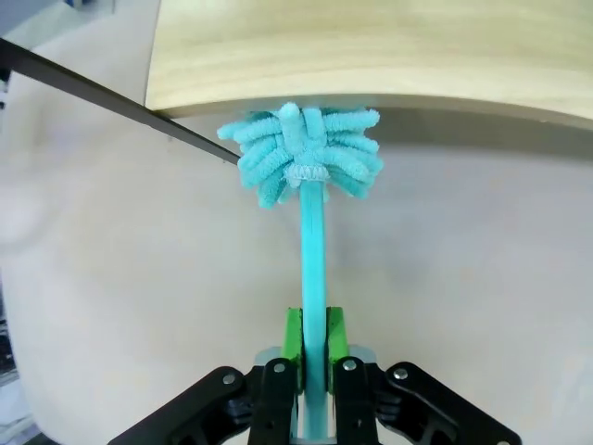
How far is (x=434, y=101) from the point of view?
0.364ft

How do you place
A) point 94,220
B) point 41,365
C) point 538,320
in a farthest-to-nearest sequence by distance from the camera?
point 41,365 > point 94,220 > point 538,320

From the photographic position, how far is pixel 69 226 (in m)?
0.321

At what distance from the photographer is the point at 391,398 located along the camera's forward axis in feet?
0.312

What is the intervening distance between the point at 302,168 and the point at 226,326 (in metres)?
0.217

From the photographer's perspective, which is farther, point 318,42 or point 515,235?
point 515,235

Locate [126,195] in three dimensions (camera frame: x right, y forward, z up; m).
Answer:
(-0.170, 0.306, 0.035)

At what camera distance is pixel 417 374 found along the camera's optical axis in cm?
9.7

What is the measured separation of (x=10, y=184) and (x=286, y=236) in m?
0.397

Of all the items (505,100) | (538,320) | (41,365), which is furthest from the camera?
(41,365)

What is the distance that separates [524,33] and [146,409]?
448 mm

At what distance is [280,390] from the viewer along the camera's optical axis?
0.094 m

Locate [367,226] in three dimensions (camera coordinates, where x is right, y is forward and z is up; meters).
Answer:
(0.059, 0.272, 0.003)

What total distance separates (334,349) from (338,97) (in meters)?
0.092

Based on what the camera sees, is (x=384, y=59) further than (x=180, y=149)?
No

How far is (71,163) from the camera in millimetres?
317

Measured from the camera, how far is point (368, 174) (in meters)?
0.125

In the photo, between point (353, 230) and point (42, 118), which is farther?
point (42, 118)

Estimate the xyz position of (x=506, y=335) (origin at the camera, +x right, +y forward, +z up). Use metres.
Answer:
(0.193, 0.255, -0.097)

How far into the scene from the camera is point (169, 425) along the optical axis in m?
0.080

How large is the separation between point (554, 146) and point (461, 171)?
10.5 centimetres

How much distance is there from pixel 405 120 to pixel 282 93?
0.182 metres

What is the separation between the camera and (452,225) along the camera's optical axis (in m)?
0.260
